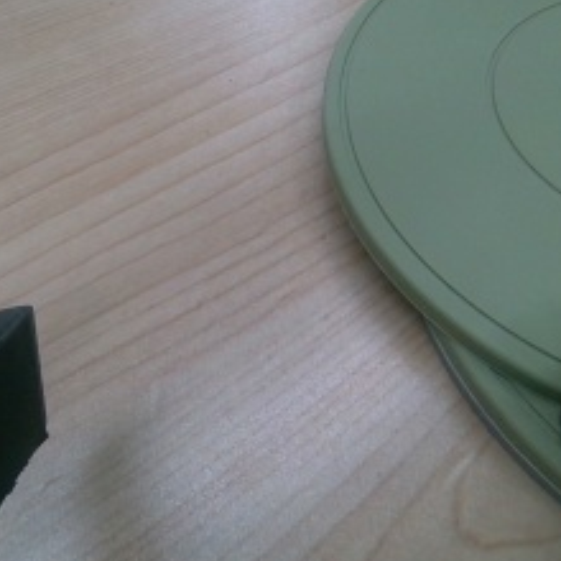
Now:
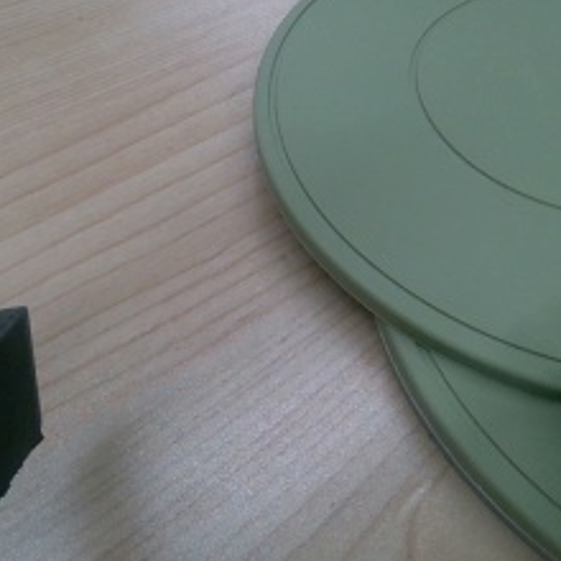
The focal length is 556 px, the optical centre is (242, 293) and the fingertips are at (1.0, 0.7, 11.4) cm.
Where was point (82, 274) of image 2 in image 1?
[125, 253]
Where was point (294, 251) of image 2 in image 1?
[336, 230]
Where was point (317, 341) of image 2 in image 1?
[359, 317]
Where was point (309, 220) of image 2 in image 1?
[359, 197]
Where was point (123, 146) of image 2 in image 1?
[160, 129]
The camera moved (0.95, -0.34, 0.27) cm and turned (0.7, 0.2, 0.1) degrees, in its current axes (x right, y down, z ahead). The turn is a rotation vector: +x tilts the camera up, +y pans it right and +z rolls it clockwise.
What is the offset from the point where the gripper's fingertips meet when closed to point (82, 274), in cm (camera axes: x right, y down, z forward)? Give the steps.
Same point in image 1: (125, 253)
Lens distortion: small
Corrected for the turn = (125, 253) rotated by (-0.7, -0.2, -0.1) degrees = (123, 260)
Disparity in x = 123 - 82 = 41 px
Pixels from centre = 123 - 242 = -119 px
Depth = (focal length * move right - pixels from centre * move ahead) / disparity = (556 * 0.95 - (-119) * 0.27) / 41 = (528.2 - (-32.13)) / 41 = 560.33 / 41 = 13.7 cm
Right of the camera = (x - centre x) * depth / focal length = (82 - 242) * 13.7 / 556 = -3.9 cm
Down from the camera = (y - centre y) * depth / focal length = (274 - 293) * 13.7 / 556 = -0.5 cm
From the fingertips = (right, down, depth) - fingertips = (-3.9, -0.5, 13.7) - (1.0, 0.7, 11.4) = (-4.9, -1.2, 2.3) cm
Between the fingers? no
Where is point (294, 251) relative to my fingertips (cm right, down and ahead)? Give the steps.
Same point in image 1: (336, 230)
Lens distortion: small
Corrected for the turn = (336, 230) rotated by (-0.7, -0.2, -0.1) degrees = (334, 237)
Disparity in x = 334 - 294 = 40 px
Pixels from centre = 334 - 242 = 92 px
Depth = (focal length * move right - pixels from centre * move ahead) / disparity = (556 * 0.95 - 92 * 0.27) / 40 = (528.2 - 24.84) / 40 = 503.36 / 40 = 12.6 cm
Right of the camera = (x - centre x) * depth / focal length = (294 - 242) * 12.6 / 556 = 1.2 cm
Down from the camera = (y - centre y) * depth / focal length = (251 - 293) * 12.6 / 556 = -1.0 cm
From the fingertips = (right, down, depth) - fingertips = (1.2, -1.0, 12.6) - (1.0, 0.7, 11.4) = (0.2, -1.7, 1.2) cm
Between the fingers? no
